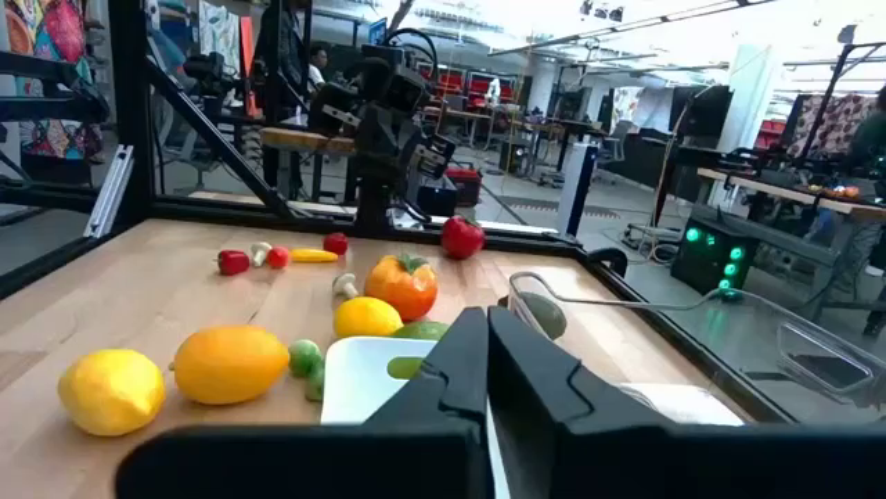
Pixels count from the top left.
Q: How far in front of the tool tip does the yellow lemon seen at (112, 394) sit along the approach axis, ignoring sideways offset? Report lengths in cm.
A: 15.0
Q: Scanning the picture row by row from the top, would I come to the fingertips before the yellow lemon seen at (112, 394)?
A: Yes.
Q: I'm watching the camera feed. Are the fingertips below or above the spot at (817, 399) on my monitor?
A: Above.
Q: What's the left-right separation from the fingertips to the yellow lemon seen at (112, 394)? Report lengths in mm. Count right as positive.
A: -233
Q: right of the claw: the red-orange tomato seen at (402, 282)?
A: No.
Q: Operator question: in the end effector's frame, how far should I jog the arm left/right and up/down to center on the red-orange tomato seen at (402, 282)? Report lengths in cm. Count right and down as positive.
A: -5.5, 15.1
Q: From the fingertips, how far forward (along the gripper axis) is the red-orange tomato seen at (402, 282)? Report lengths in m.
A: 0.358
